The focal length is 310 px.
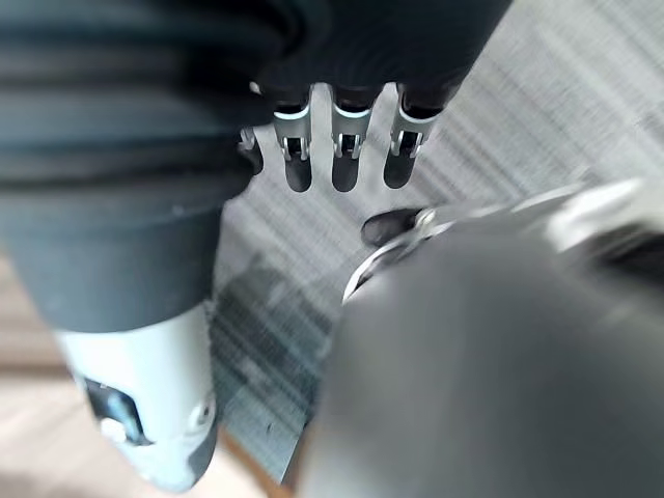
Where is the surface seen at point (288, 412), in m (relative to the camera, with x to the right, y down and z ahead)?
(-0.071, 0.311, 0.645)

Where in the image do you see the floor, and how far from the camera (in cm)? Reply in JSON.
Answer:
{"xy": [581, 92], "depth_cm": 52.8}

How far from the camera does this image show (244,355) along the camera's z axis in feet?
2.119

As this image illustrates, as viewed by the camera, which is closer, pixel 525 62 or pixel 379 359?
pixel 379 359

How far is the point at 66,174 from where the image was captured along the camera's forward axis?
0.046 meters

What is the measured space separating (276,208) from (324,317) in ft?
0.775

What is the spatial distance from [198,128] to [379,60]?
0.038 metres

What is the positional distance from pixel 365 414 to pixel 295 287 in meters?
0.515

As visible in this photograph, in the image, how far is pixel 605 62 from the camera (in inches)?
20.45

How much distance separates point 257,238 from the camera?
627mm

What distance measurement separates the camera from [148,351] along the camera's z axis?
7.1cm

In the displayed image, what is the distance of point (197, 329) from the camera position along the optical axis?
0.083m

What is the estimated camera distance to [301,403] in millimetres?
640

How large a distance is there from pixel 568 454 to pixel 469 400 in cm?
2.6

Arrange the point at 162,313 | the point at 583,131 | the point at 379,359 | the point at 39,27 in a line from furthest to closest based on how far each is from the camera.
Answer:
the point at 583,131
the point at 379,359
the point at 162,313
the point at 39,27

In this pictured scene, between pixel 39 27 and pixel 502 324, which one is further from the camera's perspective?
pixel 502 324

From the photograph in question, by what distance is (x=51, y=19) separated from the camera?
35 mm

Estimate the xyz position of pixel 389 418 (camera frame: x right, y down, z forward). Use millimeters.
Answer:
(22, 51, 102)
